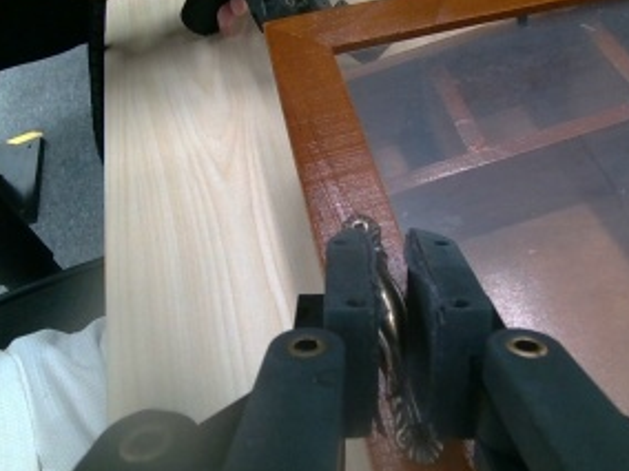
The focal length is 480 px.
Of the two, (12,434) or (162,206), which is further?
(12,434)

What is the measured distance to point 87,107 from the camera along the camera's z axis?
1.422 metres

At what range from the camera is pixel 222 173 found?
268 millimetres

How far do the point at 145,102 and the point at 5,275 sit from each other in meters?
0.264

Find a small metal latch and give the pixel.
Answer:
(386, 308)

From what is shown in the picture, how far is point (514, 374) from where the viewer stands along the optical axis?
0.063m

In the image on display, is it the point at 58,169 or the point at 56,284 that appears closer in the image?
the point at 56,284

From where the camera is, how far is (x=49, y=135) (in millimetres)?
1398

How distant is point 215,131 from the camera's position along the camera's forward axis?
0.286m

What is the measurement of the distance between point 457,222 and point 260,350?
99 mm

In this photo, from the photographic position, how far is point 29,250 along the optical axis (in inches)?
18.13

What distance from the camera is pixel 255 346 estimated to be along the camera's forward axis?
0.211m

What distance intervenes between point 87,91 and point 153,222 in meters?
1.395

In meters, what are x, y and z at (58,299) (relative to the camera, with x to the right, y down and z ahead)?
(-0.219, 0.056, 0.427)

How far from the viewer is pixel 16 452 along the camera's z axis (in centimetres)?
28.2

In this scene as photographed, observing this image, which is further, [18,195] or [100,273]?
[18,195]

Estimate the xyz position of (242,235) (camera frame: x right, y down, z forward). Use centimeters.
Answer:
(-3.5, 0.0, 24.3)

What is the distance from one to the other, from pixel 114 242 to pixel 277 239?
92mm
